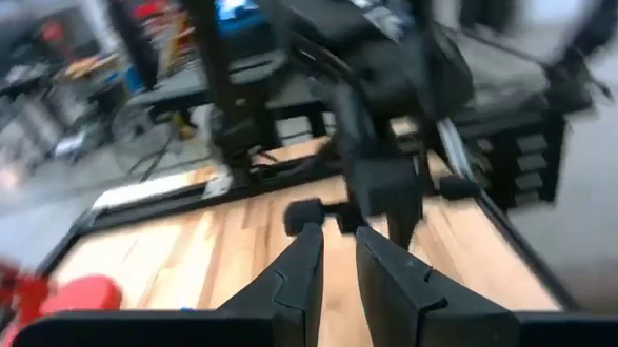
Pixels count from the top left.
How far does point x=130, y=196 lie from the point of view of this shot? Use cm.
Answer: 77.1 cm.
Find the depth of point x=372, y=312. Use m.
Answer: 0.086 m.
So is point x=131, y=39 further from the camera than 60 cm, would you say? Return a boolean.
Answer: True
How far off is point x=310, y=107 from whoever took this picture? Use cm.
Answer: 91.5 cm.
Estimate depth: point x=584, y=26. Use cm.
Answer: 53.1 cm.
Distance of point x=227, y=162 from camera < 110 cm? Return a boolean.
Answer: True
